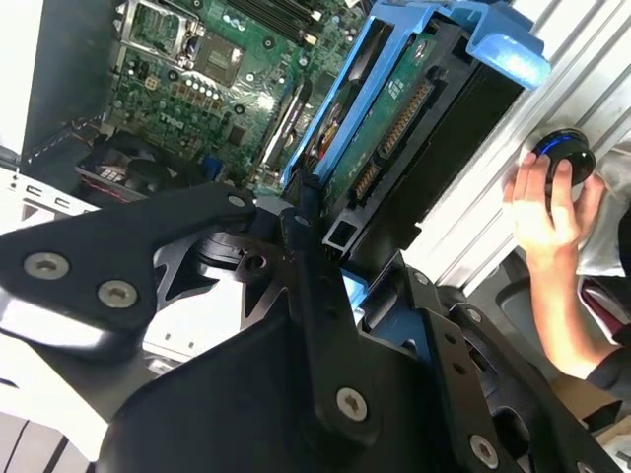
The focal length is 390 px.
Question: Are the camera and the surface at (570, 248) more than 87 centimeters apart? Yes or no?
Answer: No.

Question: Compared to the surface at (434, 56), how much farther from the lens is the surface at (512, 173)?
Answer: 38.3 centimeters.

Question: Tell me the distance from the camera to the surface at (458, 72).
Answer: 10.2 centimeters.

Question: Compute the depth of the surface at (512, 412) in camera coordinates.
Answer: 9.4 centimeters.

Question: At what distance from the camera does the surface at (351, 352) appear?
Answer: 7.5 centimeters.

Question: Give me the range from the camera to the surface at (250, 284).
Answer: 10.8 centimeters.

